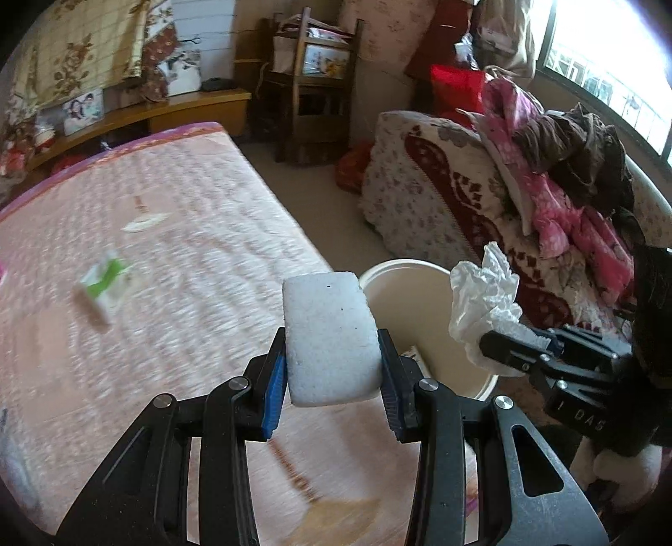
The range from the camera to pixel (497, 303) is 14.1 cm.
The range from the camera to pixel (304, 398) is 9.1 cm.
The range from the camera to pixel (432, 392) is 7.1 cm.
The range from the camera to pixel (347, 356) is 9.9 cm.
